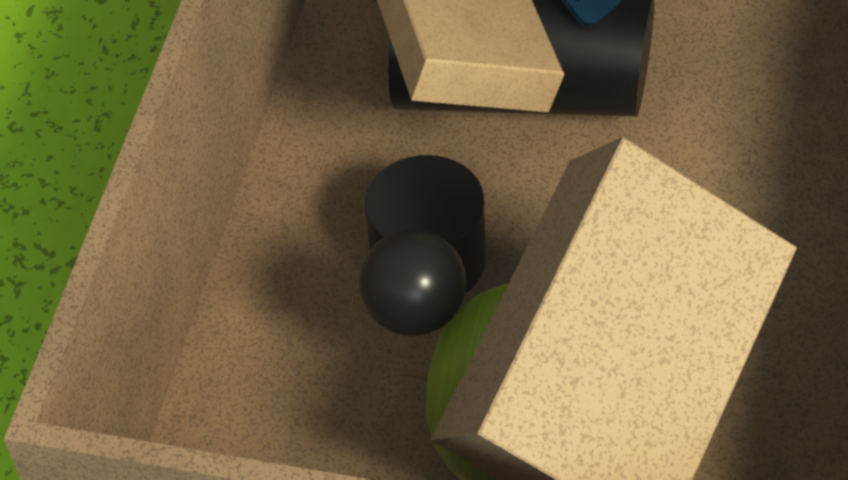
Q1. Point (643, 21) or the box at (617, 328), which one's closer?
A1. The box at (617, 328)

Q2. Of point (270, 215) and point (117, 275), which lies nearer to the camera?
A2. Point (117, 275)

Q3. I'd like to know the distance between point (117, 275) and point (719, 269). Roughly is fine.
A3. 21 centimetres

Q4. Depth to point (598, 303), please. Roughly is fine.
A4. 63 centimetres

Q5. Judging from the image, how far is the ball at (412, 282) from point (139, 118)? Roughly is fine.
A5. 12 centimetres

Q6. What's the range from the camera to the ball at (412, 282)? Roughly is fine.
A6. 69 centimetres

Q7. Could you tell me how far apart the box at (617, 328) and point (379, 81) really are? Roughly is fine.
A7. 27 centimetres

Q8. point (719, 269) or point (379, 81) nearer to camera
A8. Point (719, 269)

